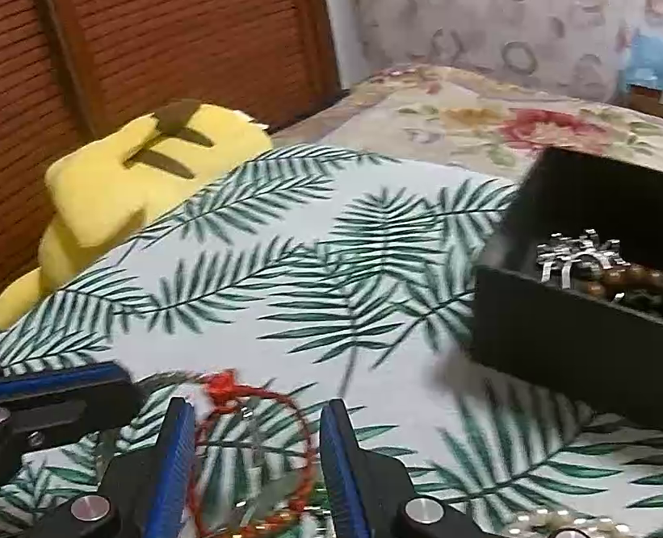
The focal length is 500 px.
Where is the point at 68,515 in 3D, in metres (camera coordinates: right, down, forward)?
(-0.042, 0.041, 0.066)

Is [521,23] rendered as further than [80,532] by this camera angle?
Yes

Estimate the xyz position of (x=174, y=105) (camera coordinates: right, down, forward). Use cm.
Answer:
(-22.8, -24.8, 69.1)

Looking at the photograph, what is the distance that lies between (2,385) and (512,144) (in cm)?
109.3

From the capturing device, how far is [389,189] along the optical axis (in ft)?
1.179

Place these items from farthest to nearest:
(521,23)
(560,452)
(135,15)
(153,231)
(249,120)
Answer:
1. (521,23)
2. (135,15)
3. (249,120)
4. (153,231)
5. (560,452)

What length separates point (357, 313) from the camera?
0.262m

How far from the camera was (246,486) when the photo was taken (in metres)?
0.186

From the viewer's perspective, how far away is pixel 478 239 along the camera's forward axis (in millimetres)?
299

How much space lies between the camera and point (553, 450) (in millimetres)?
179

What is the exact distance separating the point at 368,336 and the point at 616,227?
0.524ft

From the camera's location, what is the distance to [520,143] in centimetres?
105.0

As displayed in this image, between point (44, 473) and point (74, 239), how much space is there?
418 mm

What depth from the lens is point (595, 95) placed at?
1761mm

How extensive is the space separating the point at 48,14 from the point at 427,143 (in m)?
0.810

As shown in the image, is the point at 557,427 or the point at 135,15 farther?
the point at 135,15

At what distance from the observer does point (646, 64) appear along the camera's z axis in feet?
4.963

